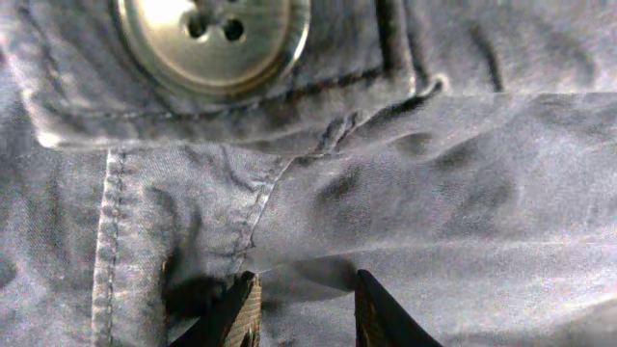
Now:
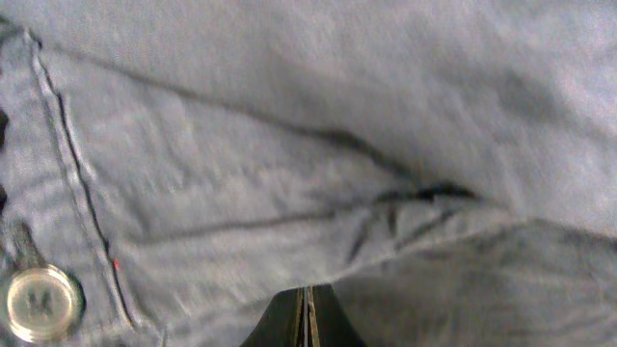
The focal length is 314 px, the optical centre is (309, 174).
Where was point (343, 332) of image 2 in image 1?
on the gripper
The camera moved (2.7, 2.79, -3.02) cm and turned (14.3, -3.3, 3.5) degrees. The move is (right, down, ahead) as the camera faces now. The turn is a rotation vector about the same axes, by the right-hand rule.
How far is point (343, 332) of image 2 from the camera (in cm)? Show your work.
Same point in image 1: it moves with the camera, so can't triangulate
Depth by eye ~ 6.0 cm
